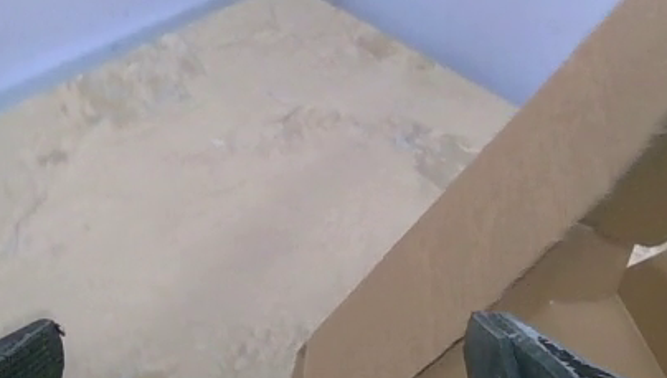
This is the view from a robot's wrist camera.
Prompt: Would you say the surface at [45, 359] sits under 9 inches away from the camera? Return JSON.
Response: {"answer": true}

Prompt: Would you say the surface at [469, 141] sits under 10 inches away from the camera? Return JSON.
Response: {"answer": false}

Prompt: Would you say the surface at [114, 304] sits under 7 inches away from the camera? Return JSON.
Response: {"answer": false}

Prompt: Would you say the surface at [10, 55] sits under 10 inches away from the camera? Return JSON.
Response: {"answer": false}

Prompt: Would you say the surface at [159, 94] sits under 10 inches away from the camera? Return JSON.
Response: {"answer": false}

Prompt: Would you say the surface at [14, 179] sits under 50 inches away from the camera? Return JSON.
Response: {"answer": true}

Prompt: At what distance from the camera does the surface at [18, 344] appear? [inches] Return JSON.
Response: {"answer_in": 4.7}

Prompt: What is the distance between the surface at [114, 304] and the surface at [14, 179], measured point to point? [inches] Return JSON.
Response: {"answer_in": 5.5}

